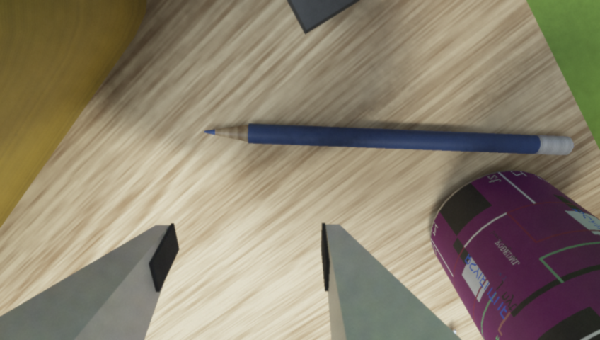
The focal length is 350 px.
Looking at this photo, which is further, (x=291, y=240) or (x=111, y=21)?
(x=291, y=240)

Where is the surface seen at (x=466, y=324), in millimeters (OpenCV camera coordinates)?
(87, 80, 180)

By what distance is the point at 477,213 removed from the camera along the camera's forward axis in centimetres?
12.2

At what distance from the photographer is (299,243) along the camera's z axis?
0.497 feet

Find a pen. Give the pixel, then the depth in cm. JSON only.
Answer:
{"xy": [397, 139], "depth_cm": 12.3}

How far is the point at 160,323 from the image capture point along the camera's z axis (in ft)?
0.561

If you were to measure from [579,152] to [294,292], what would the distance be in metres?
0.133

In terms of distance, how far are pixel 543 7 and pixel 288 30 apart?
8.4cm

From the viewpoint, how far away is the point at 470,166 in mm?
137

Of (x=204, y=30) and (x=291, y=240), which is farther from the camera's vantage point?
(x=291, y=240)

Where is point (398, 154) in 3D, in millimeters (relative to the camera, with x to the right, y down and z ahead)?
(38, -6, 133)

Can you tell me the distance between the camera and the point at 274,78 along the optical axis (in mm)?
119

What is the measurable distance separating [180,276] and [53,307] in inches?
3.78

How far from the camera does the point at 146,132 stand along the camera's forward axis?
0.412 feet

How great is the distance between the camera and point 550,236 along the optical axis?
0.330 feet

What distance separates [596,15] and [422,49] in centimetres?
5.9

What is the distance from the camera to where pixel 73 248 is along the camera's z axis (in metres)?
0.148

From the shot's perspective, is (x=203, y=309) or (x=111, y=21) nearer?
(x=111, y=21)
